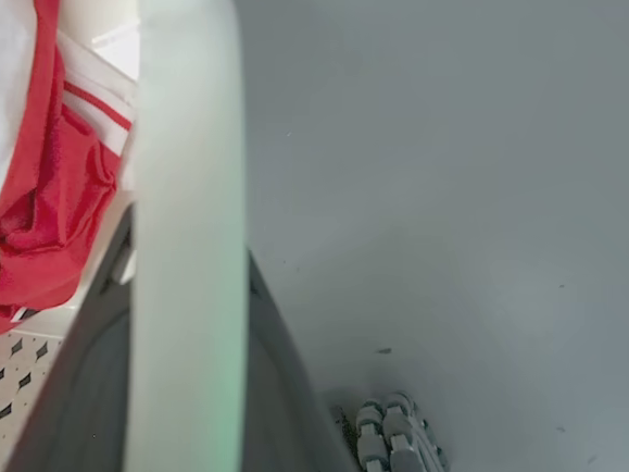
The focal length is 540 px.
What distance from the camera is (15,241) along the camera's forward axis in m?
0.227

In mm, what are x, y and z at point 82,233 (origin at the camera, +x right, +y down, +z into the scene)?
(-105, 0, 230)

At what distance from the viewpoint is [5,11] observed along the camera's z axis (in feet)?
0.589

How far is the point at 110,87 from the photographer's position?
0.726 ft

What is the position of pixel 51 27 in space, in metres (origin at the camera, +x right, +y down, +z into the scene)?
(-0.106, -0.086, 0.197)

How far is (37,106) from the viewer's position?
0.655ft

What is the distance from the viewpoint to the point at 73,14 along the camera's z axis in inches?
8.21

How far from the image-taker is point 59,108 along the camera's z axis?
213 mm

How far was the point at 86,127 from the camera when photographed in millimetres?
222

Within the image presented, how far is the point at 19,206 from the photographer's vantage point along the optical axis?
0.222 meters

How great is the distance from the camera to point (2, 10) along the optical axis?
179 millimetres
